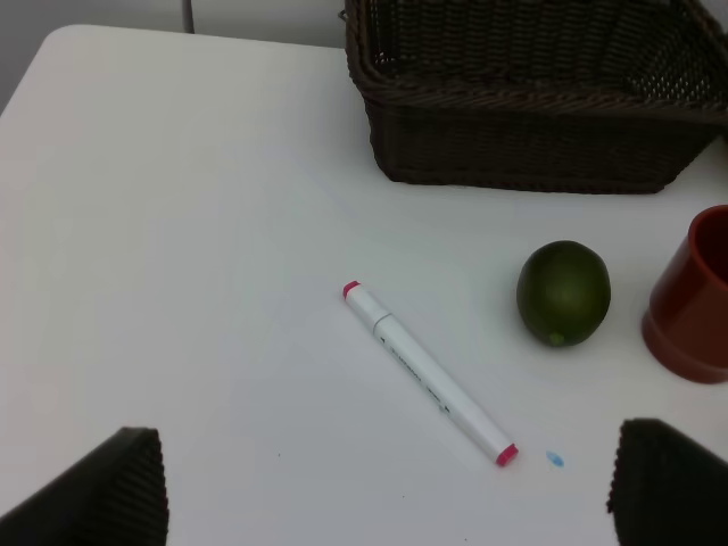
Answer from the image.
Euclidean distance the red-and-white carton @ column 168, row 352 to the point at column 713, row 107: No red-and-white carton in this image.
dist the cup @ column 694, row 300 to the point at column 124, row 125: 444mm.
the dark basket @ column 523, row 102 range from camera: 459mm.
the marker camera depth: 442mm.
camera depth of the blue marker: Not visible.
